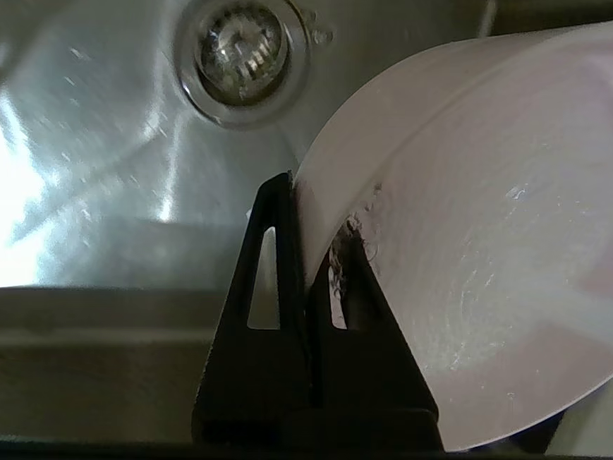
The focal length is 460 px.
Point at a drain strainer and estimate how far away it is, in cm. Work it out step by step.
Location: (242, 35)
Edge pixels: (179, 76), (303, 29)
Size in the image = sqrt((303 - 179)**2 + (76 - 29)**2) = 133 px
Physical size ~ 11.2 cm
Distance = focal length * physical size / size in the image = 460 * 11.2 / 133 = 38.7 cm
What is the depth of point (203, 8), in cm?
35.1
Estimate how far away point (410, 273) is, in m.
0.156
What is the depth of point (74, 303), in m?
0.382
